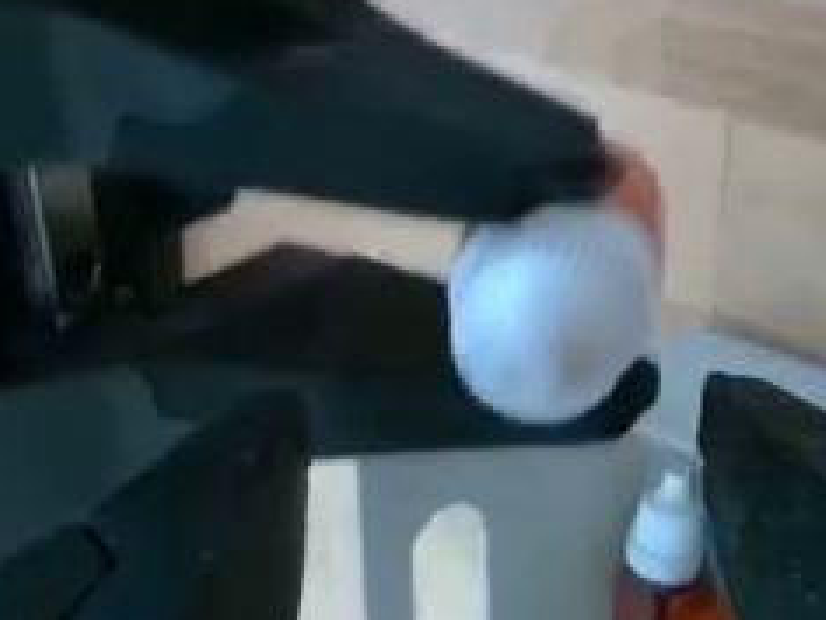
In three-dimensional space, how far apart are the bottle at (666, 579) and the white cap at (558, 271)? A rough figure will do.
Roughly 18 centimetres.
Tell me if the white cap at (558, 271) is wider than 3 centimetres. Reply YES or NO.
NO.
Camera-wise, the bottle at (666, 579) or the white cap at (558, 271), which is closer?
The white cap.
